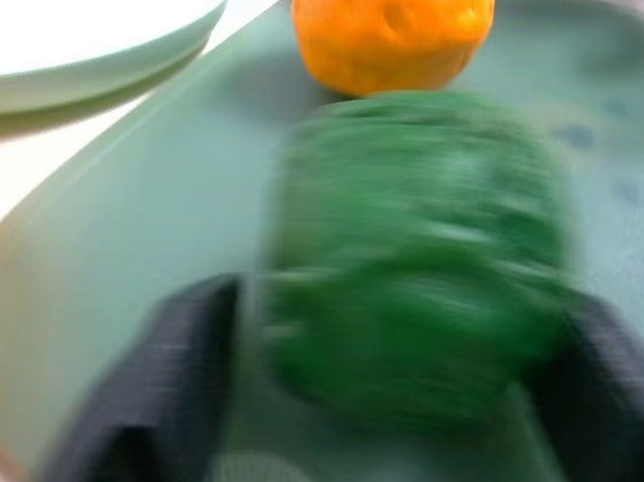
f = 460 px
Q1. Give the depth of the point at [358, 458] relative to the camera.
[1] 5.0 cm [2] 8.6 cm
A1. 2

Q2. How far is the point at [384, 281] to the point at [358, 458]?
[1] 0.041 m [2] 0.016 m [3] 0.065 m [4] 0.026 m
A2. 1

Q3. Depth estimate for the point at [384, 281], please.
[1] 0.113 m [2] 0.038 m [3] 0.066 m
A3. 3

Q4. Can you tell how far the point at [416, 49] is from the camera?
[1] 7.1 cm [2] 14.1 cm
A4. 2

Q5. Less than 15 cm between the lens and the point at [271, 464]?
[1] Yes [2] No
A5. 1

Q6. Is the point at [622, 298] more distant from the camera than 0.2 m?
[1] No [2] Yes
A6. 1

